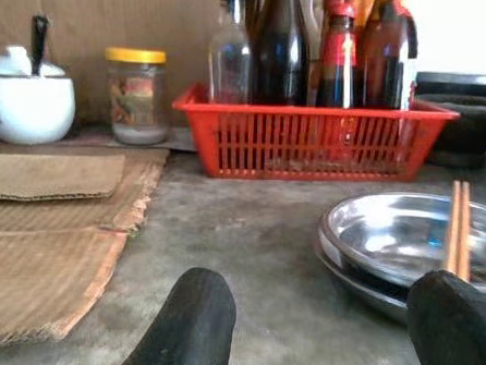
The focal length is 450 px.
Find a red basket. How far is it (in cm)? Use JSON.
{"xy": [245, 141], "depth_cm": 48.9}
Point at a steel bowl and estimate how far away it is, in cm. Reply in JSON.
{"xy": [391, 233], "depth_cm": 32.9}
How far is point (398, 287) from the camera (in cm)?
23.8
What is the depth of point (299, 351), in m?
0.233
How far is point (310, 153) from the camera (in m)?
0.503
